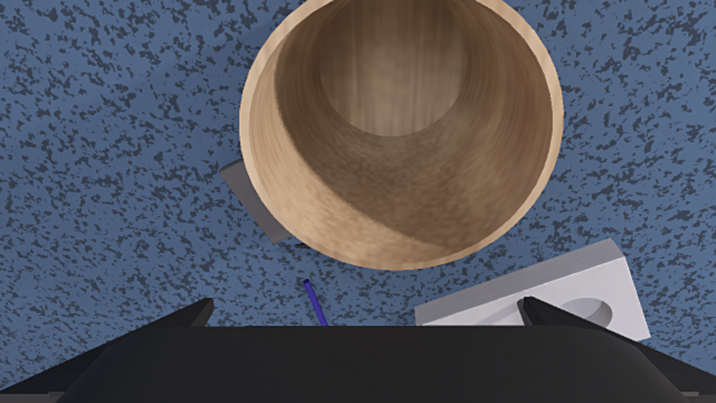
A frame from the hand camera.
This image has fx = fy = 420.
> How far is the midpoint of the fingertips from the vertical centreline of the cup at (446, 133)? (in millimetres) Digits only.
40
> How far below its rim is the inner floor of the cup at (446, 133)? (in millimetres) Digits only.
86
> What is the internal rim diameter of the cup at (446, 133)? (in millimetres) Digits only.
84
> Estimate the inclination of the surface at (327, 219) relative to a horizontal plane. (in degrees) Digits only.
88
